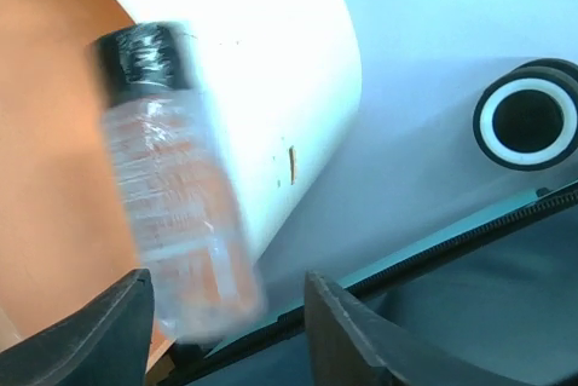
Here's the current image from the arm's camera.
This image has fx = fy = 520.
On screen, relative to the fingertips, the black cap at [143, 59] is higher.
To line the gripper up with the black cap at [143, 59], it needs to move 1.0 in to the left.
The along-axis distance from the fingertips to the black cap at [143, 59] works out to 2.8 in.
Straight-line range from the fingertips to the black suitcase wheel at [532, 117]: 8.4 in.
